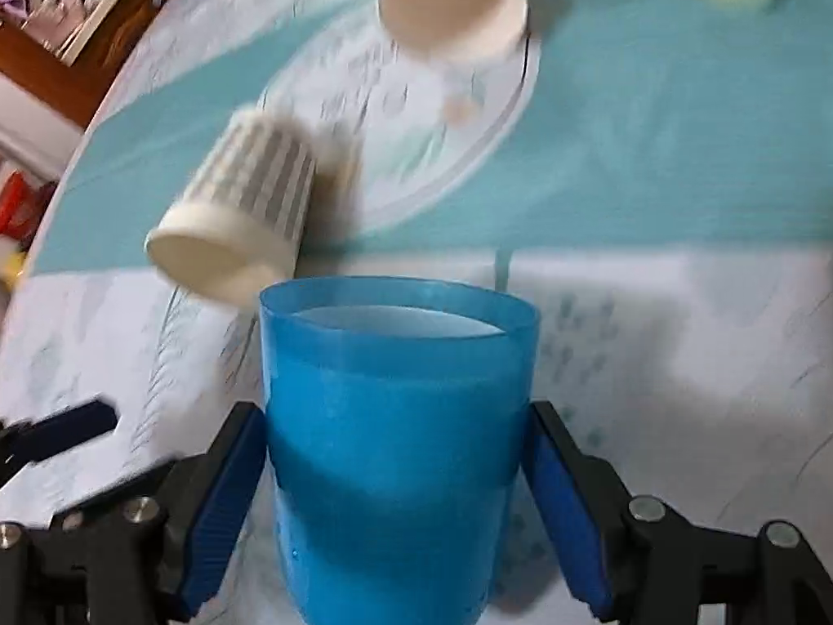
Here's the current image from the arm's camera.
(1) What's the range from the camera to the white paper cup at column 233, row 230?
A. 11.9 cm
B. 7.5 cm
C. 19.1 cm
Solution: C.
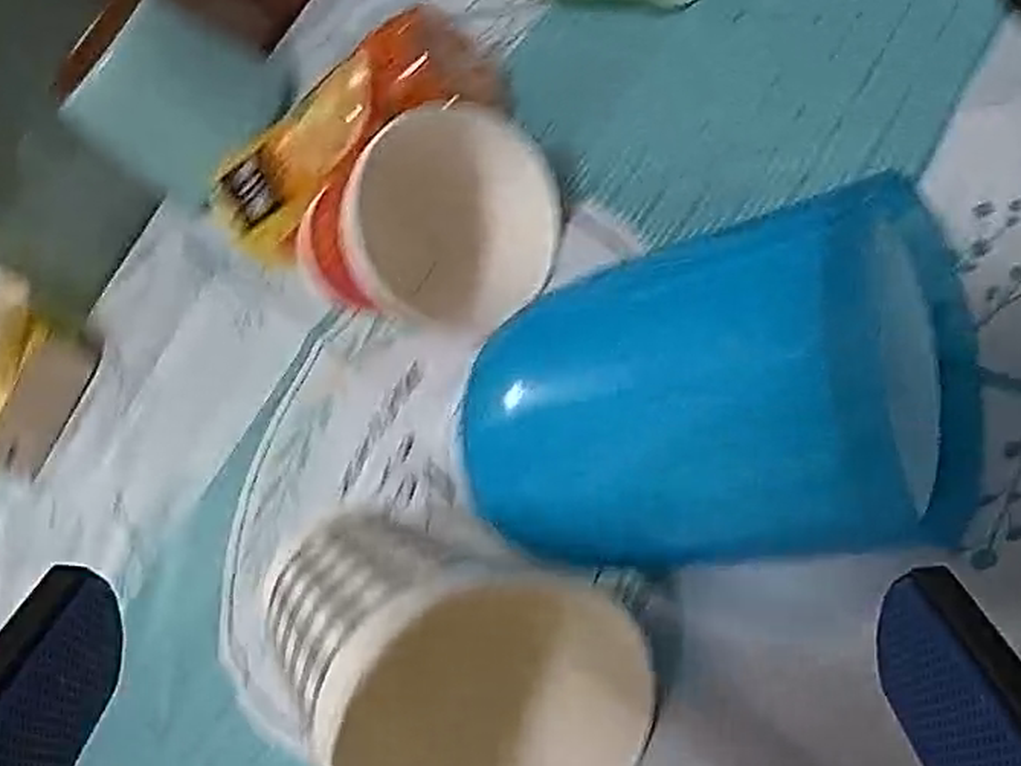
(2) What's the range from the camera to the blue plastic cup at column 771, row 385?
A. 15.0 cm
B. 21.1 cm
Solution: A.
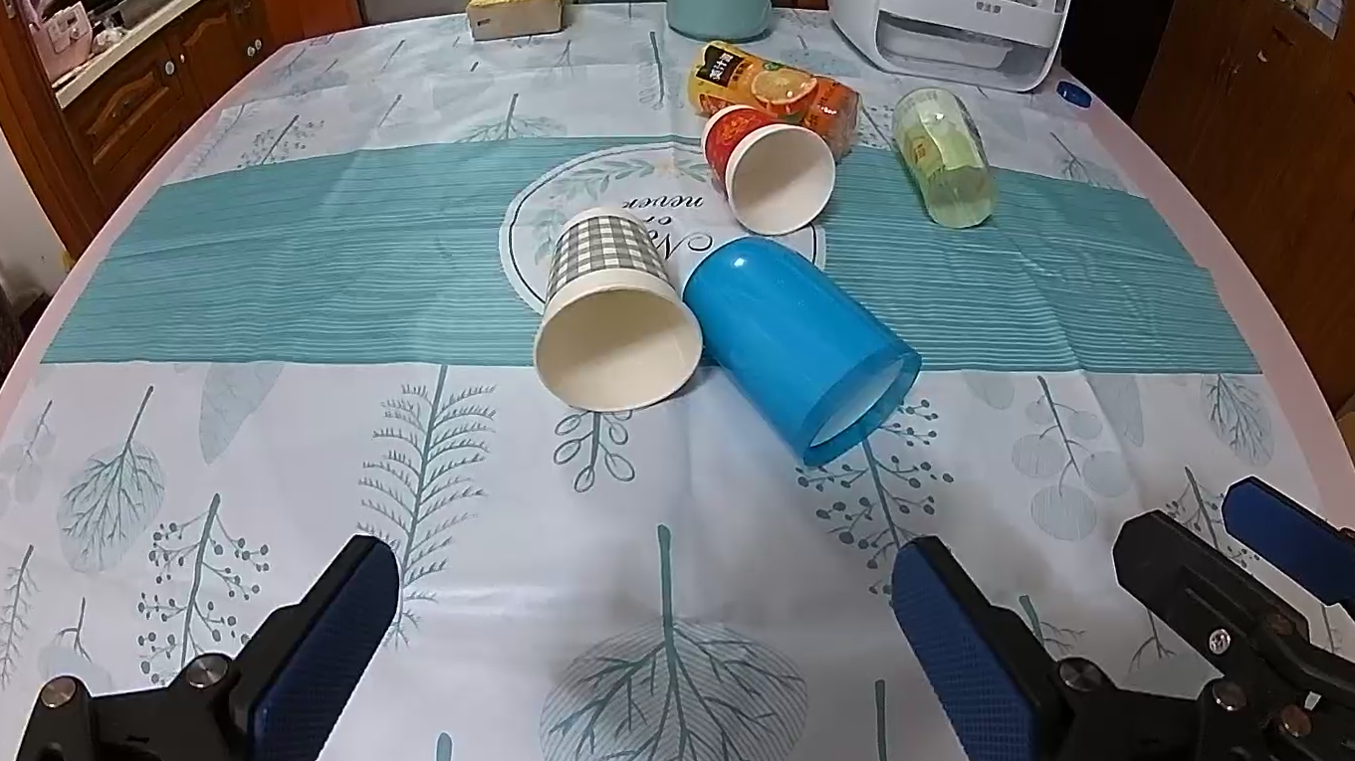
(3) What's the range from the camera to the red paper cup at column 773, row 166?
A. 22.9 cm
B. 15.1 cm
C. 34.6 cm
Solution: C.
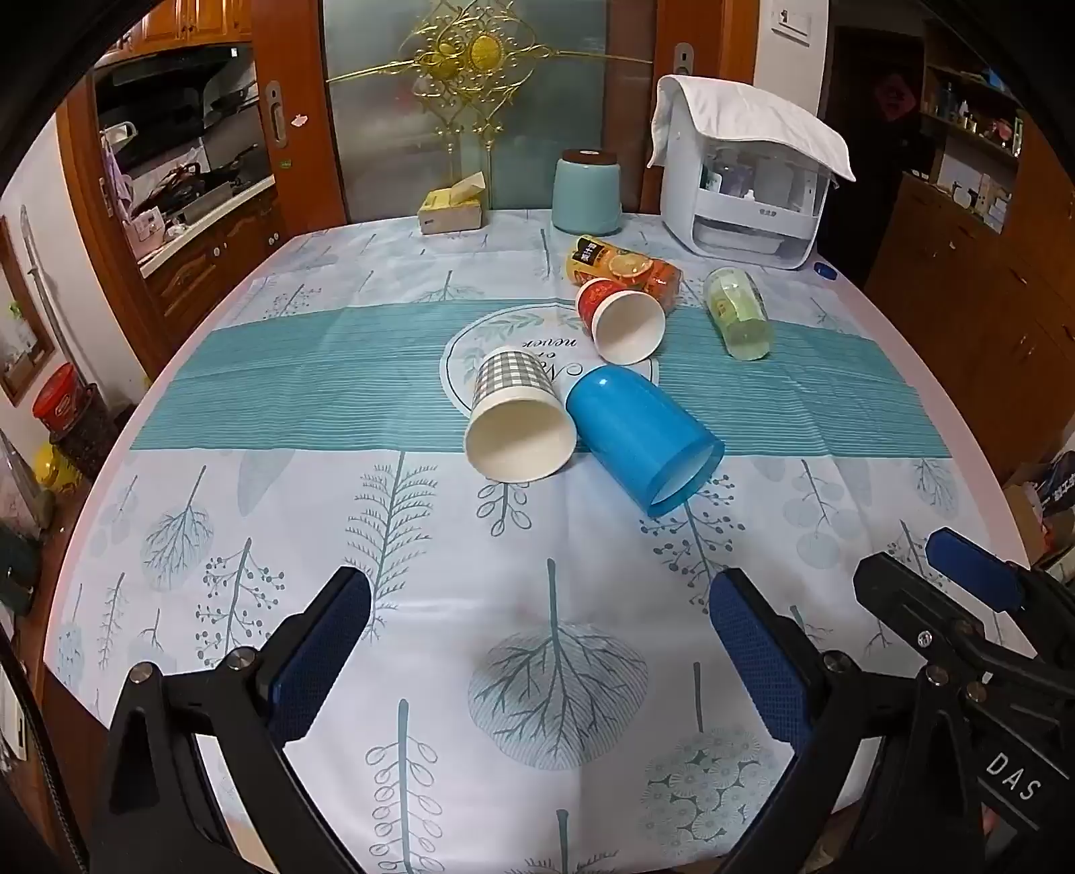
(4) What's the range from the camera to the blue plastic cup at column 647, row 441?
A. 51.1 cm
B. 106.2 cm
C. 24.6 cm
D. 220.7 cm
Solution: C.
